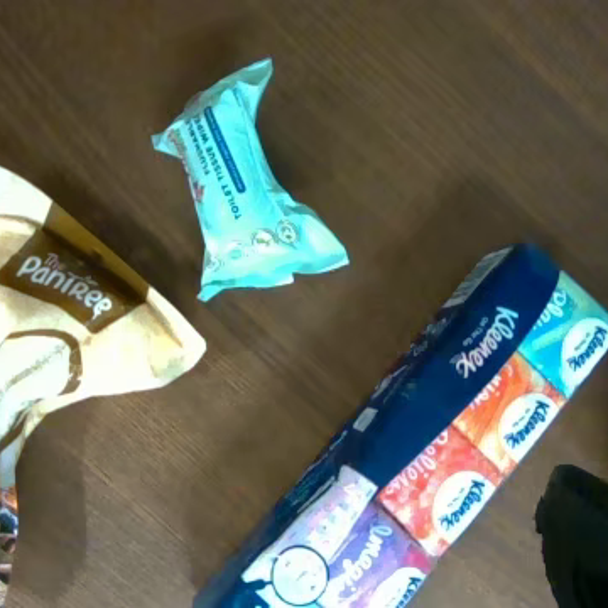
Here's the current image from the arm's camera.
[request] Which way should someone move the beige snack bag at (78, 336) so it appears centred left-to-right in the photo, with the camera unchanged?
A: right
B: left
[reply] A
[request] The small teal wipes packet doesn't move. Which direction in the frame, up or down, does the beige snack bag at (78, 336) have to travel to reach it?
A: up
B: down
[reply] A
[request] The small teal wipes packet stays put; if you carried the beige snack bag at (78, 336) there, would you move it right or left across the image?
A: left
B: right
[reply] B
